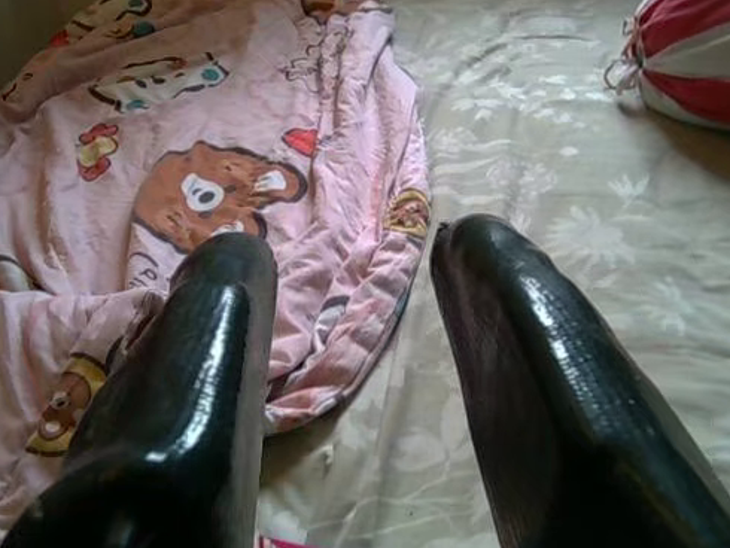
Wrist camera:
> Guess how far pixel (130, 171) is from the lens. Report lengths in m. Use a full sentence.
The distance between the lens and pixel (130, 171) is 0.711 m.
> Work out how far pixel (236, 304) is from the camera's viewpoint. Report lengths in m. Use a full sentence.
Relative to the camera, pixel (236, 304) sits at a depth of 0.071 m.
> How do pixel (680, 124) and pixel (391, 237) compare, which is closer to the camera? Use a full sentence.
Looking at pixel (680, 124) and pixel (391, 237), the camera sits closer to pixel (391, 237).
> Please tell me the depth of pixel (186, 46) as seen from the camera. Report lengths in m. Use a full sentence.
As far as I can tell, pixel (186, 46) is 0.951 m from the camera.
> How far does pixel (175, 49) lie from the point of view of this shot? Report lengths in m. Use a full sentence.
Pixel (175, 49) is at a depth of 0.947 m.
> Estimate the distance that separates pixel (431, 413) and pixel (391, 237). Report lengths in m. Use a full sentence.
Taking depth into account, pixel (431, 413) and pixel (391, 237) are 0.184 m apart.
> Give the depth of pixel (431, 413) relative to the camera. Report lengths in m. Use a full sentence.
Pixel (431, 413) has a depth from the camera of 0.468 m.
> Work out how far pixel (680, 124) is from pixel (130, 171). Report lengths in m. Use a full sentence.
The distance from pixel (680, 124) to pixel (130, 171) is 0.680 m.
